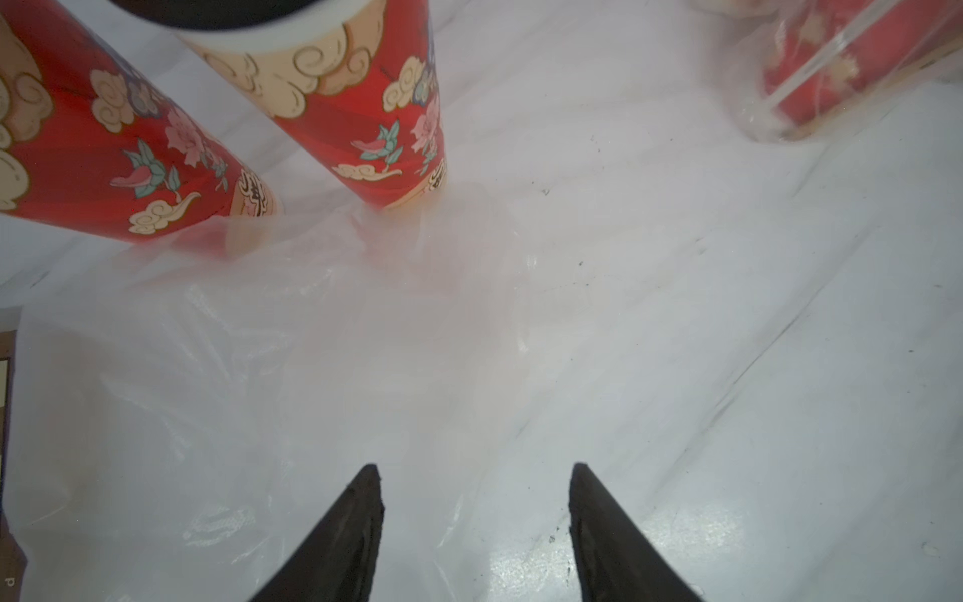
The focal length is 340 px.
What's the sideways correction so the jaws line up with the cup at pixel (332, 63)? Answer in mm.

Around 40 mm left.

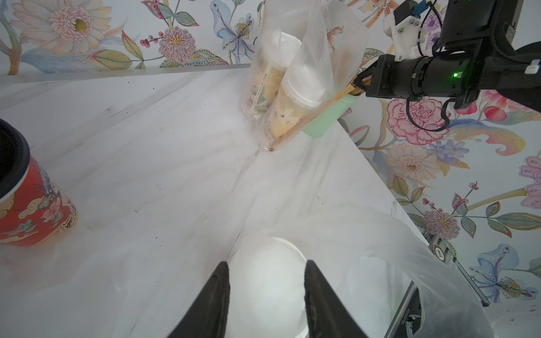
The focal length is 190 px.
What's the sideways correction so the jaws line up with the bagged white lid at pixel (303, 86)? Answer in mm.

Around 58 mm right.

